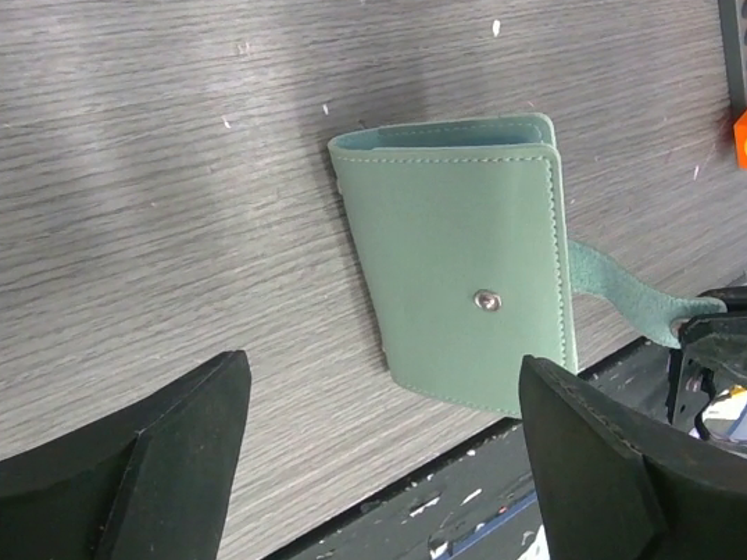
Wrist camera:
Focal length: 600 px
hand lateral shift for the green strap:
right by 7.7 centimeters
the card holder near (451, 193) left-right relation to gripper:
right
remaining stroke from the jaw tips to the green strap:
2.5 centimeters
